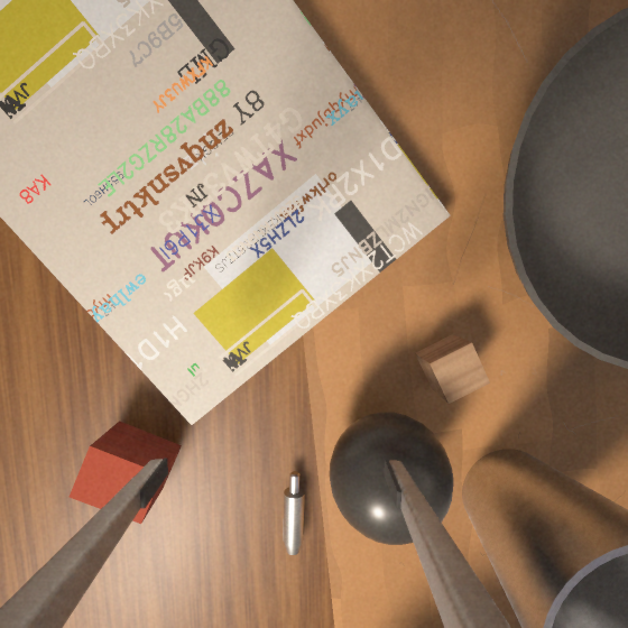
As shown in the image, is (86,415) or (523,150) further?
(86,415)

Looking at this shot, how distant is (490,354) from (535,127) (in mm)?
111

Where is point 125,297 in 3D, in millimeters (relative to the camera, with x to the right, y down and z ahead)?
(-90, -8, 175)

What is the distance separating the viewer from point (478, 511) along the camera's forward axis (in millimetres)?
182

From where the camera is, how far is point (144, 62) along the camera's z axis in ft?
0.534

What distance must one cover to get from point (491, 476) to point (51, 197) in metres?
0.252

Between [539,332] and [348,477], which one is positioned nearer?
[348,477]

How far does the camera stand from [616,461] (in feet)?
0.684

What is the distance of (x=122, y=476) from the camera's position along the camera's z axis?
0.556ft

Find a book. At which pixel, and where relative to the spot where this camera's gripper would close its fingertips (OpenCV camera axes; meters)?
(197, 178), offset (-0.041, -0.117, 0.039)

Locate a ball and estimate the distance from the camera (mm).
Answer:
(367, 470), 150 mm

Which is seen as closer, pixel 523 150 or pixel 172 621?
pixel 523 150

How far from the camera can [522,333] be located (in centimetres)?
19.7

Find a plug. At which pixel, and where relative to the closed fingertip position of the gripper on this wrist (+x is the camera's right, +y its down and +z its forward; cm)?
(293, 515), offset (0.2, 5.2, 6.3)

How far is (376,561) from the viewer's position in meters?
0.209

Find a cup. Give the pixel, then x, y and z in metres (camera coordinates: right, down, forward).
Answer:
(550, 542), at (0.088, 0.085, 0.136)

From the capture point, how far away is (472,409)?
20.1 centimetres

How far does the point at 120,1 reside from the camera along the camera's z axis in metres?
0.159

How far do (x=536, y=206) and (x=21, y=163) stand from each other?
9.68 inches

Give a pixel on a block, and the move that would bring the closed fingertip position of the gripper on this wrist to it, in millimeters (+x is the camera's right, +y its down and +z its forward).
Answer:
(452, 368), offset (79, -29, 44)

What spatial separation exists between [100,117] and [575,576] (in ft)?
0.844

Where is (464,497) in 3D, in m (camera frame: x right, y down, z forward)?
(0.083, 0.101, 0.202)
